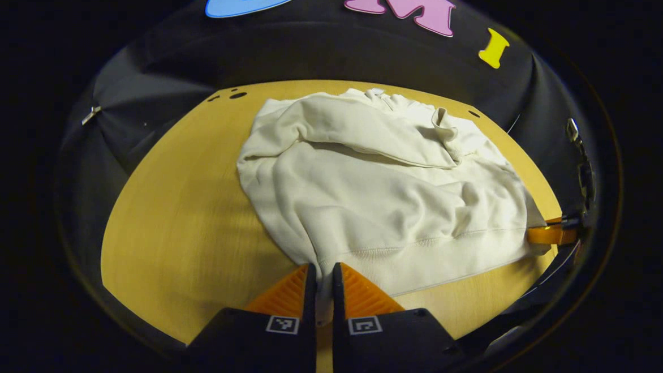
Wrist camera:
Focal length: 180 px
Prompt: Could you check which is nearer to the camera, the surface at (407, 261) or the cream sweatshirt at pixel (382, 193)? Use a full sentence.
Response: Between the surface at (407, 261) and the cream sweatshirt at pixel (382, 193), the lens is nearest to the surface at (407, 261).

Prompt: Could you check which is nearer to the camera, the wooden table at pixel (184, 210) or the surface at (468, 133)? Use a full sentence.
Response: Between the wooden table at pixel (184, 210) and the surface at (468, 133), the lens is nearest to the wooden table at pixel (184, 210).

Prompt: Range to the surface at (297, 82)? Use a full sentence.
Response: From the viewpoint of this photo, the surface at (297, 82) is 49.1 centimetres away.

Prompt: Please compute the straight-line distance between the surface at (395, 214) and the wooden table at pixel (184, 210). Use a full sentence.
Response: The surface at (395, 214) and the wooden table at pixel (184, 210) sit about 24.3 centimetres from each other.

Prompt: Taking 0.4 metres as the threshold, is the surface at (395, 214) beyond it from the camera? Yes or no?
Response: no

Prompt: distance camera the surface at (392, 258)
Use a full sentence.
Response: The distance from the camera to the surface at (392, 258) is 13.5 centimetres.

